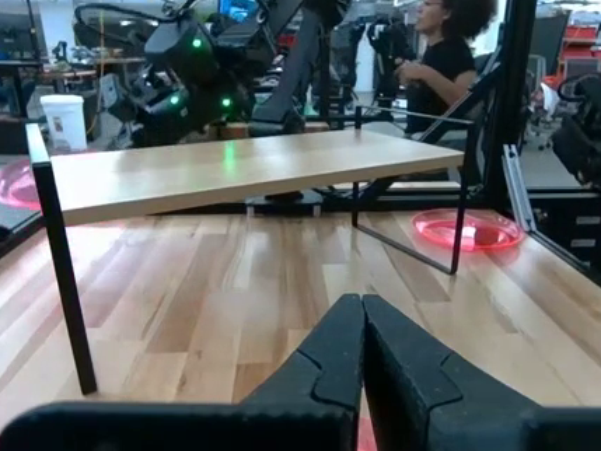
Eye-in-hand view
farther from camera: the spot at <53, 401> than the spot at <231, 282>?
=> nope
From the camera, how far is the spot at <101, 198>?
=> 33.5 centimeters or so.
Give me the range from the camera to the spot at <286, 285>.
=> 51.9 centimeters, roughly.
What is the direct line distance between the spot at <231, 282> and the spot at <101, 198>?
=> I get 22.1 centimeters.
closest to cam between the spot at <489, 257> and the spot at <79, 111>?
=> The spot at <489, 257> is the nearer one.
